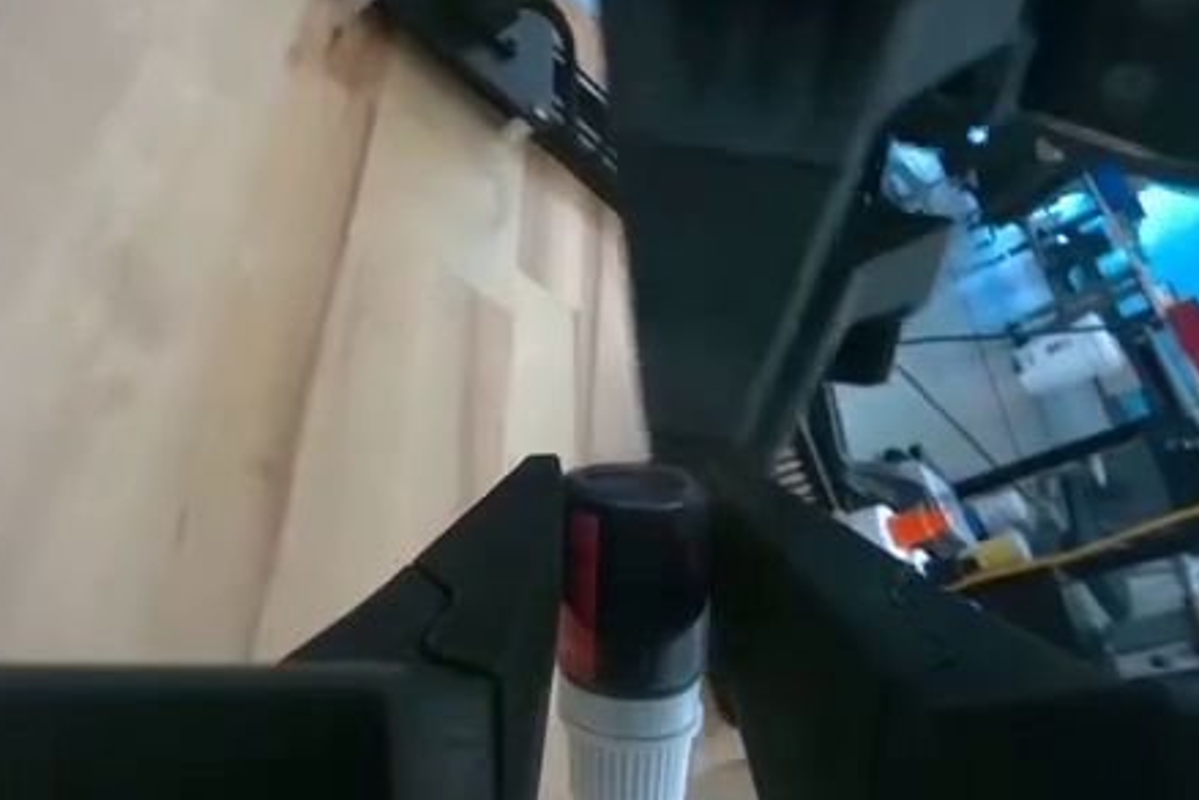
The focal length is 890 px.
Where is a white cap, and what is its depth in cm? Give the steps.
Location: (632, 733)
Opposite edges: (569, 748), (689, 748)
Size in the image = 689 - 569 = 120 px
Real size ≈ 1.4 cm
Distance from the camera = focal length · real size / size in the image = 890 · 1.4 / 120 = 10.4 cm
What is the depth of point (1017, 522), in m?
3.362
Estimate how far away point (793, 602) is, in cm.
7.4
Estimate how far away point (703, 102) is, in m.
0.113
